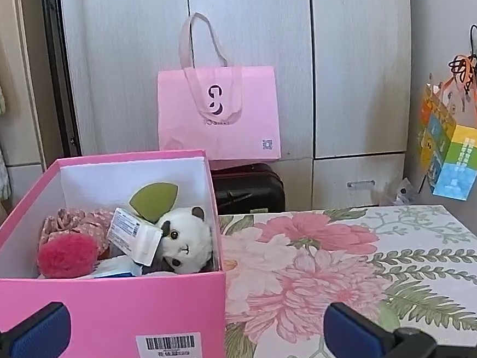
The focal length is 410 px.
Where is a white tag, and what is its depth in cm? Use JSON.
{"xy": [180, 348], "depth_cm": 30.5}
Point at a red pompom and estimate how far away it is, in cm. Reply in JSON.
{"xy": [68, 255], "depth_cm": 39.0}
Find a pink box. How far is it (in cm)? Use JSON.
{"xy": [113, 314], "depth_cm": 28.7}
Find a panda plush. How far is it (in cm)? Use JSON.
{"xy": [186, 235], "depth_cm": 42.9}
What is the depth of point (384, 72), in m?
1.115
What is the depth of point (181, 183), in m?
0.543
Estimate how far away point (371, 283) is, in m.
0.424
